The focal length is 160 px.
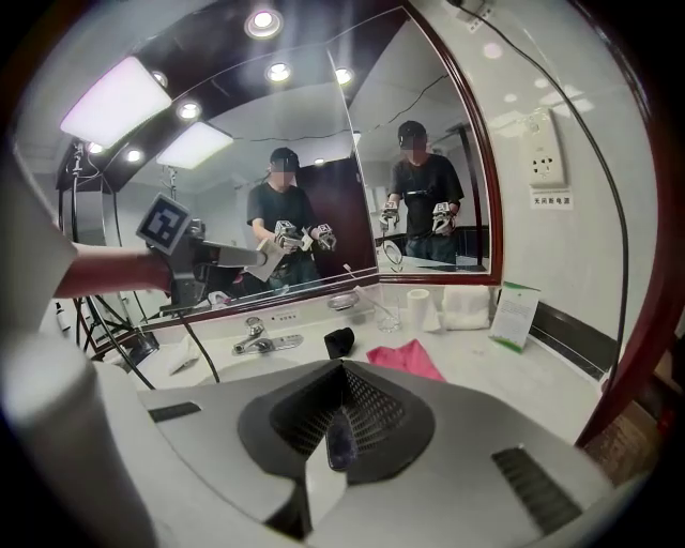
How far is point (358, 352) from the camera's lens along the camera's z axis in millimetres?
405

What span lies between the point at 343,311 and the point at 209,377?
19.97 inches

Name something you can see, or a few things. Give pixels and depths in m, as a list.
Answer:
- soap dish (345, 303): 0.516 m

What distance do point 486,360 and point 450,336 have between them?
11.6cm

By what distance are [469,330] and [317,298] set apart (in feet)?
1.597

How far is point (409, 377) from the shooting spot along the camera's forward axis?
8.0 cm

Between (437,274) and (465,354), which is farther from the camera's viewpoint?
(437,274)

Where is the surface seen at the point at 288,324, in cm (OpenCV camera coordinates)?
(-21.4, 18.1, 58.2)

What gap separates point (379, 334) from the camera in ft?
1.505

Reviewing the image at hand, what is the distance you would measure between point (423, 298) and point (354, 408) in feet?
1.254

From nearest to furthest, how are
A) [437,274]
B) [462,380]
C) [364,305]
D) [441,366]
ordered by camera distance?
[462,380] → [441,366] → [437,274] → [364,305]

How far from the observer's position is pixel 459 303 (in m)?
0.393

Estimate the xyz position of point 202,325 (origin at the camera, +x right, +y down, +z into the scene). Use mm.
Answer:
(-616, 211, 551)

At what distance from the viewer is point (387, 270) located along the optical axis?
1.806 feet

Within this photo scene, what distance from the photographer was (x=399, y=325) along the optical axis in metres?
0.464

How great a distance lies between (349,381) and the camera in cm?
9.1

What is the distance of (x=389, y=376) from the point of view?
0.083m

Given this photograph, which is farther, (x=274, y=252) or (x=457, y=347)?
(x=457, y=347)
